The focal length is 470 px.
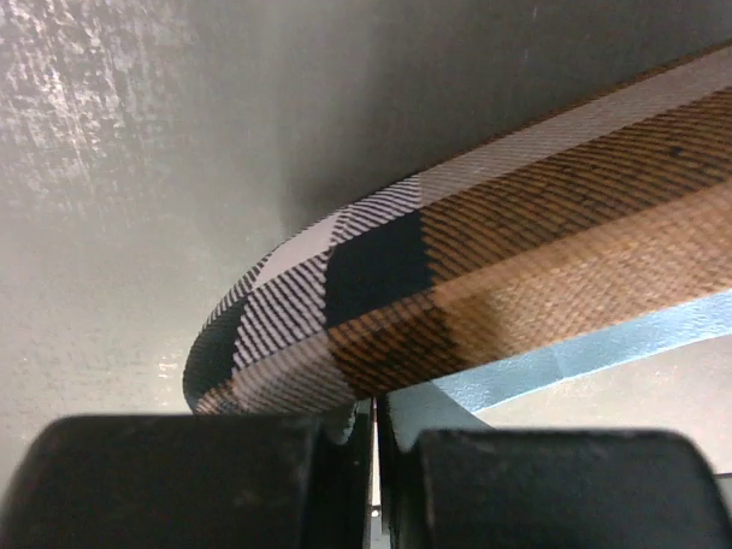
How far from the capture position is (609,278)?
61 mm

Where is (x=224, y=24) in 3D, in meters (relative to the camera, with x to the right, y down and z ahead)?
(-0.029, -0.051, 0.096)

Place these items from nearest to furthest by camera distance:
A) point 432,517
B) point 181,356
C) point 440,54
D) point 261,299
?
point 432,517
point 261,299
point 440,54
point 181,356

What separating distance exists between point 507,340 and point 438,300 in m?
0.011

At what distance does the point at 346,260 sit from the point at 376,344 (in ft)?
0.054

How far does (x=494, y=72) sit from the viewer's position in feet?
0.359

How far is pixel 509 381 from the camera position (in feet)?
0.468

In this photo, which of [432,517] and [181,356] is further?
[181,356]

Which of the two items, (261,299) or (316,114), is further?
(316,114)

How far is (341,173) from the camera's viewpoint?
0.122 m

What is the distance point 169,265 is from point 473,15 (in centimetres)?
10.1

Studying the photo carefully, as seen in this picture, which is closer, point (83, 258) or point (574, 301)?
point (574, 301)

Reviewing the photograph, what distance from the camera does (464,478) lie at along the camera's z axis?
0.103ft

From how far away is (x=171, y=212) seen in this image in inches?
4.84

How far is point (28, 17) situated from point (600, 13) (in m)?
0.119

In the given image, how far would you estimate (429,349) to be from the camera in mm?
68

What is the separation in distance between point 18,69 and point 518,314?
11.0cm

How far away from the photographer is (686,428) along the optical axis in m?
0.238

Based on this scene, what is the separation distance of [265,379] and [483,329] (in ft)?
0.113

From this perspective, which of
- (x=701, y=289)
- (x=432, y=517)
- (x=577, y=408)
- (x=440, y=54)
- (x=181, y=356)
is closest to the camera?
(x=432, y=517)

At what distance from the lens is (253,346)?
7.6 cm

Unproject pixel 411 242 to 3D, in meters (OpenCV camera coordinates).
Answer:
(0.007, -0.005, 0.074)

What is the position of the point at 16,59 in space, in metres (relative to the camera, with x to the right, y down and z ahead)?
(-0.072, -0.044, 0.096)
